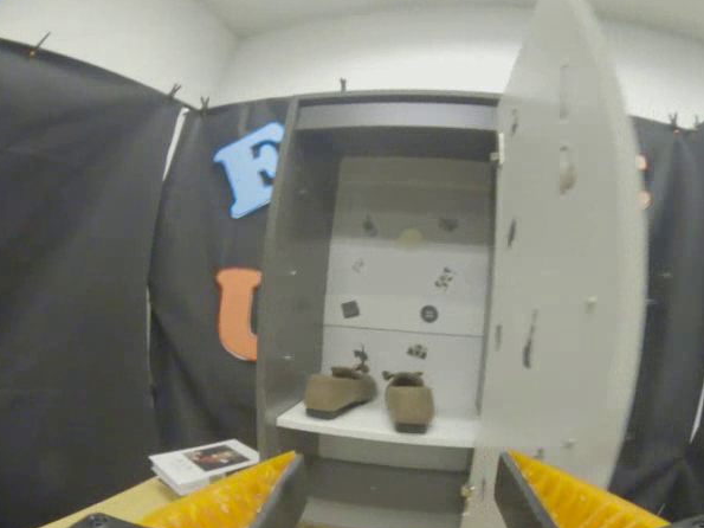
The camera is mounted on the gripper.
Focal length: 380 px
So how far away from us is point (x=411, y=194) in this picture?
32.8 in
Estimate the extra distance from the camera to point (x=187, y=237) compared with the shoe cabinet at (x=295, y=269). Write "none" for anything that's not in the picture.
19.3 in
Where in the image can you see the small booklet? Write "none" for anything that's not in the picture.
(x=205, y=462)
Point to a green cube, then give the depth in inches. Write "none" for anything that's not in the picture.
none
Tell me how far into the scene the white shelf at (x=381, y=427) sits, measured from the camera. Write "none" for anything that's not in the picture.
21.7 in
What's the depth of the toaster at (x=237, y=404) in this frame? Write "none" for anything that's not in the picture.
none
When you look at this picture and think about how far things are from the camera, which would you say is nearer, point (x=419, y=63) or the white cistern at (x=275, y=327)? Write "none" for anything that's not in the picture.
none
